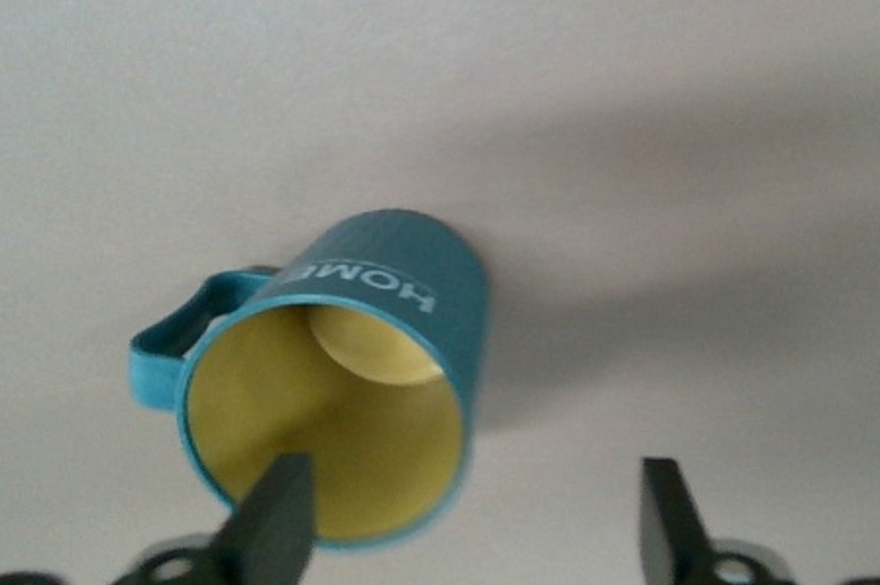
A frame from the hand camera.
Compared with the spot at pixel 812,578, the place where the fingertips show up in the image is higher.
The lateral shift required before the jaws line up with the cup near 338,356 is 0.064 metres to the left.
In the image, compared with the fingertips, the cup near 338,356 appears higher.
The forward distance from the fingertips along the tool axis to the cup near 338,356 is 0.132 metres.
